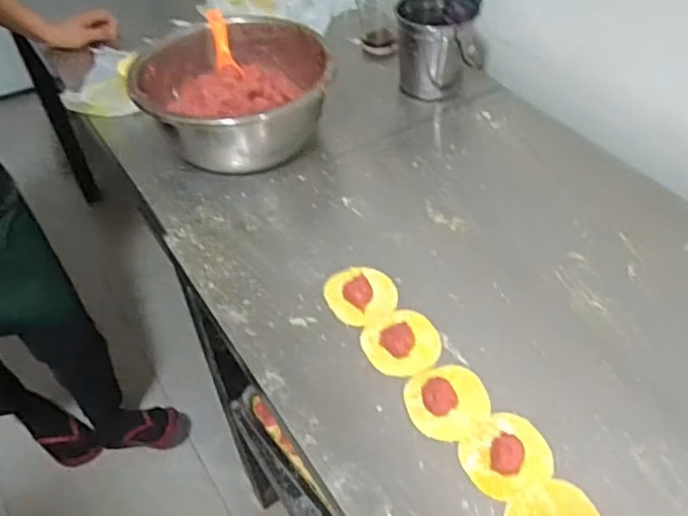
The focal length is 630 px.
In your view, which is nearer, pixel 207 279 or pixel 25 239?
pixel 207 279

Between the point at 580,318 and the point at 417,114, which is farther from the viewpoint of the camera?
the point at 417,114

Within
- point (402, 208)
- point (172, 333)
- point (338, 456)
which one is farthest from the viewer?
point (172, 333)

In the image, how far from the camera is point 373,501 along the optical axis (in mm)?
577

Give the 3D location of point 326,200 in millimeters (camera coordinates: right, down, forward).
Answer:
(-23, -78, 843)

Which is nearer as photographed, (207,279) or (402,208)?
(207,279)

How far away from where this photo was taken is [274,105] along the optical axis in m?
0.896

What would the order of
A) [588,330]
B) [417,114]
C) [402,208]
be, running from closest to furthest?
[588,330] < [402,208] < [417,114]

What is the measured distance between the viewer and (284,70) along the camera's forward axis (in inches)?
38.84

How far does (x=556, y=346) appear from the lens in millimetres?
681

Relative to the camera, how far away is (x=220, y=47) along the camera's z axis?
34.96 inches

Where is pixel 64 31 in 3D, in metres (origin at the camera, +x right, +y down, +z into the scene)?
(-0.499, -0.406, 1.124)

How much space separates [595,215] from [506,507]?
0.416 metres

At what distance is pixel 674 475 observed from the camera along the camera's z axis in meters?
0.579

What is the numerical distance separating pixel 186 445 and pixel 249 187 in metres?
0.779

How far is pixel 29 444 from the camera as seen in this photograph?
4.634ft

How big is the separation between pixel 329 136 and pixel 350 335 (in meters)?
0.393

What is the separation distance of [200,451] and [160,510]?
5.81 inches

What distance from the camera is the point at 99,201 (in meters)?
1.910

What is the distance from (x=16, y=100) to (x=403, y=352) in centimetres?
223.0

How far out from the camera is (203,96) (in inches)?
34.83

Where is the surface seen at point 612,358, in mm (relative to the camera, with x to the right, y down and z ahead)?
(287, 107, 671)

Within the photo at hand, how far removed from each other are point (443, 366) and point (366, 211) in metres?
0.259
